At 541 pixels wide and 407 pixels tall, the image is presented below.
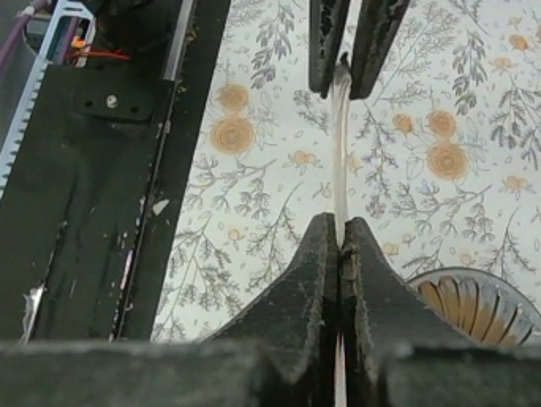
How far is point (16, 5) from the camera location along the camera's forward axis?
62.2 cm

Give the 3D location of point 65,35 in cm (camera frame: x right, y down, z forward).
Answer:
(-19.5, -16.2, 61.2)

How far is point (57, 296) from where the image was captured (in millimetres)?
511

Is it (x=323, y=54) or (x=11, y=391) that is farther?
(x=323, y=54)

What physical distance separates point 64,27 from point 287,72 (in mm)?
219

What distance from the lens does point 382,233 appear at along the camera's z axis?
0.54 meters

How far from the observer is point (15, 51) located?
0.60 metres

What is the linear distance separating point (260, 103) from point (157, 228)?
0.494 ft

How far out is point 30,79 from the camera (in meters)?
0.59

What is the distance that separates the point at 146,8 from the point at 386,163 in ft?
0.83

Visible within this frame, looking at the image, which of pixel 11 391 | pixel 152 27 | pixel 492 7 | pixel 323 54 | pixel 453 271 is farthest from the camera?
pixel 492 7

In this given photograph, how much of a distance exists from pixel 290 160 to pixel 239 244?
9.1 cm

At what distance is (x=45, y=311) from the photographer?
506 millimetres

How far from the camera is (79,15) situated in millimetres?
622

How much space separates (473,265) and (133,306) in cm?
28.7

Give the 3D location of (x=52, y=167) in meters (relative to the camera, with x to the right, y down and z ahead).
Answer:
(-0.183, -0.032, 0.552)

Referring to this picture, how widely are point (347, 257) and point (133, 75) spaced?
50.3cm

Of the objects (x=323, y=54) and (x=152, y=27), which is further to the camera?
(x=152, y=27)

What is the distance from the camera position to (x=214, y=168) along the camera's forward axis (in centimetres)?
56.1

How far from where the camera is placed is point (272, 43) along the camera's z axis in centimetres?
61.6

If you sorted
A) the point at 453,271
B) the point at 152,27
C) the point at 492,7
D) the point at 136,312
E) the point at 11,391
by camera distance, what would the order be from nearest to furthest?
the point at 11,391 < the point at 453,271 < the point at 136,312 < the point at 152,27 < the point at 492,7

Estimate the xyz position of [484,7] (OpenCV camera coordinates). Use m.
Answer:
(0.235, -0.215, 0.645)

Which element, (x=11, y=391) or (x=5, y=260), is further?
(x=5, y=260)
